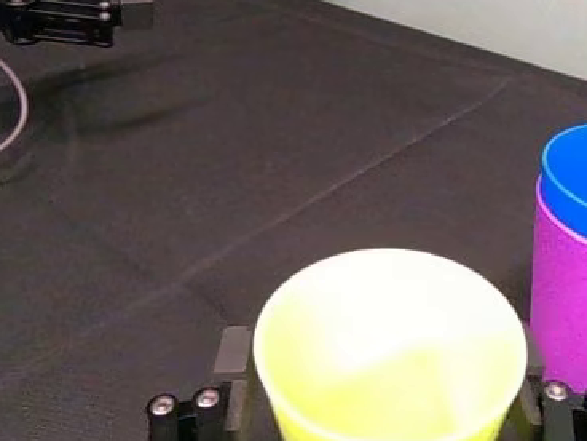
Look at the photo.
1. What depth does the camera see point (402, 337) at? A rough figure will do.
19 cm.
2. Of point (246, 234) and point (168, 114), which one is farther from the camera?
Point (168, 114).
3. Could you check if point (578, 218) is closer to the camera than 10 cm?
No.
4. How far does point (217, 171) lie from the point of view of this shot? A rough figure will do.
37 cm.
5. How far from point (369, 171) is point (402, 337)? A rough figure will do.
19 cm.
